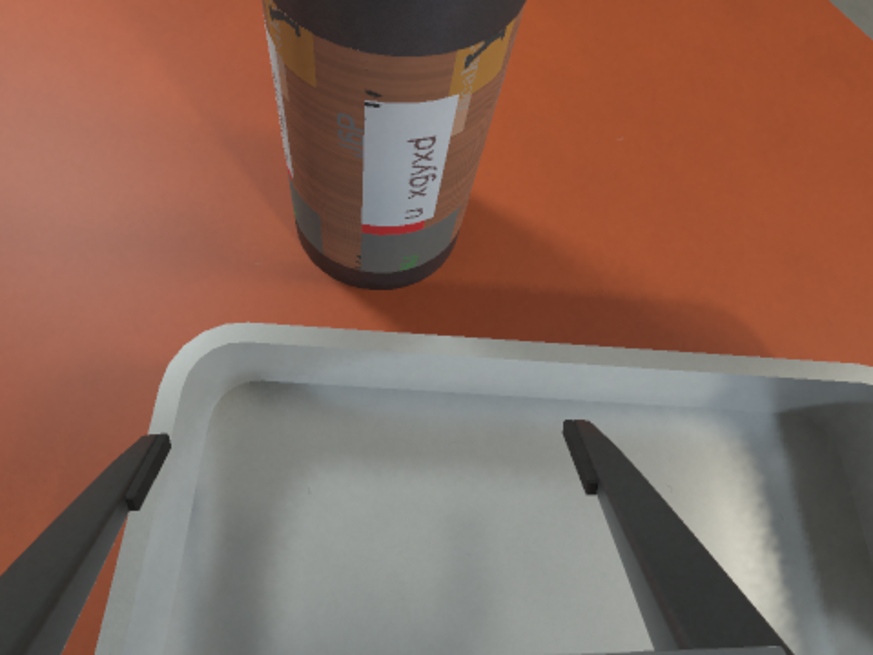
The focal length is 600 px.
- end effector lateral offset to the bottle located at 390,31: Right 0.6 centimeters
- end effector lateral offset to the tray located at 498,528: Right 4.0 centimeters
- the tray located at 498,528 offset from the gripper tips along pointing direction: 3.5 centimeters
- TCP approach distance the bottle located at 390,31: 3.1 centimeters
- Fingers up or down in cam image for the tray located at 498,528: Down
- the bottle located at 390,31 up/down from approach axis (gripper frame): Up 8.4 centimeters
